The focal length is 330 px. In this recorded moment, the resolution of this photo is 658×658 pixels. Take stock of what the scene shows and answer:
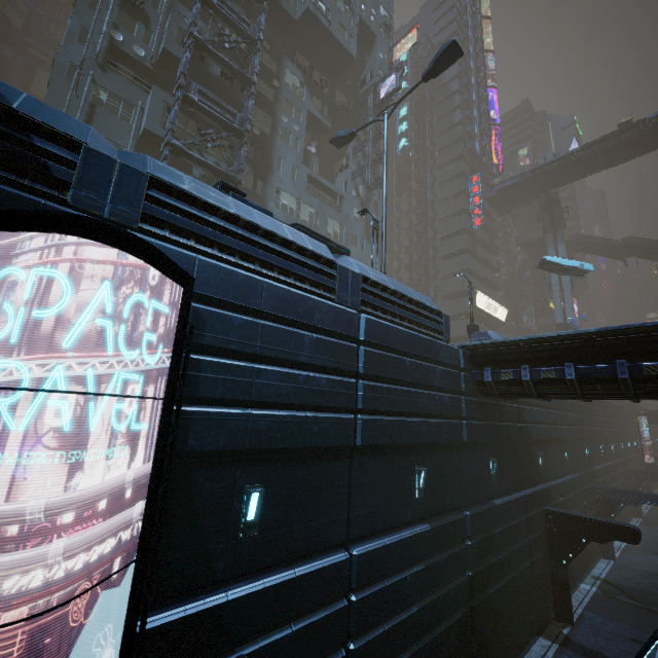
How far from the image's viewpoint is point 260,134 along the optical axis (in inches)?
1029

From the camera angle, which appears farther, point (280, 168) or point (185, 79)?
point (280, 168)

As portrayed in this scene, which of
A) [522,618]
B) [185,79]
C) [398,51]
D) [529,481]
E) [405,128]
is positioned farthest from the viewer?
[398,51]

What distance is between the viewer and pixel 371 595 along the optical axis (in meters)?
8.07

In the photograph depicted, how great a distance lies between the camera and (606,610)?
17062 millimetres

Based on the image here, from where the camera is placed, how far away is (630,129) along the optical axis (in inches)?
1462

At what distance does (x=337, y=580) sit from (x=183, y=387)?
5690 mm

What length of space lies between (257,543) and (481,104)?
6366 cm

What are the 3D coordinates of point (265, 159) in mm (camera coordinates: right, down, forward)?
(-5018, -13422, 26109)

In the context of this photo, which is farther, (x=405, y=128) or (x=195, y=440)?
(x=405, y=128)

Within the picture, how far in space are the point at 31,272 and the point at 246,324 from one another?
11.0ft

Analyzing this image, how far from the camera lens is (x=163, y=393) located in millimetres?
5141

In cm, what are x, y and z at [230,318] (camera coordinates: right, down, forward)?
(-196, -22, 656)

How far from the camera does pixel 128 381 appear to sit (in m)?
5.20

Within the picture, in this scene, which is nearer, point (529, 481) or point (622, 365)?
point (622, 365)

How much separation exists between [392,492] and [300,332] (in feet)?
18.1

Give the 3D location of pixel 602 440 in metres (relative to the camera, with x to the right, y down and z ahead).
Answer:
(25.80, 10.51, 30.98)

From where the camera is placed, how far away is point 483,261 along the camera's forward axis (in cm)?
4912

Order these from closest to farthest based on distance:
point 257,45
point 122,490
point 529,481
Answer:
point 122,490
point 529,481
point 257,45

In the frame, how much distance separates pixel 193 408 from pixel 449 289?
43720 mm

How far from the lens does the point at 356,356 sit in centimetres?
891

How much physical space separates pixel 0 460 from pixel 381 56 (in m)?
44.6

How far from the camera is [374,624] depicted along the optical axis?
8.26m
